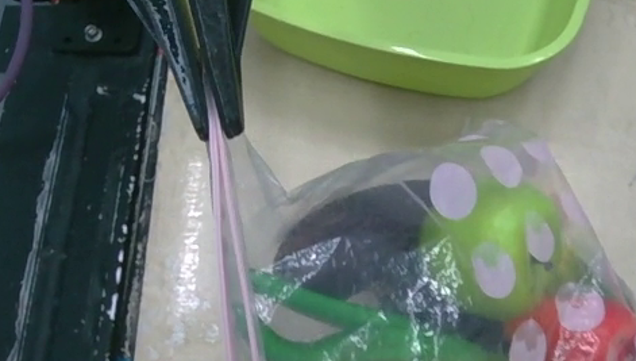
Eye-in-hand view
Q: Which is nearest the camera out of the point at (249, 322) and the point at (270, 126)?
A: the point at (249, 322)
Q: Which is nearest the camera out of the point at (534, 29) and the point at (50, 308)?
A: the point at (50, 308)
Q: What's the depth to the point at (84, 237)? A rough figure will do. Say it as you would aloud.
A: forty-four centimetres
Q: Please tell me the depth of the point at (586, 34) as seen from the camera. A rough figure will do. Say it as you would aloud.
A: forty-eight centimetres
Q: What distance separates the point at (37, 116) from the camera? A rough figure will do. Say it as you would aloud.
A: forty-eight centimetres
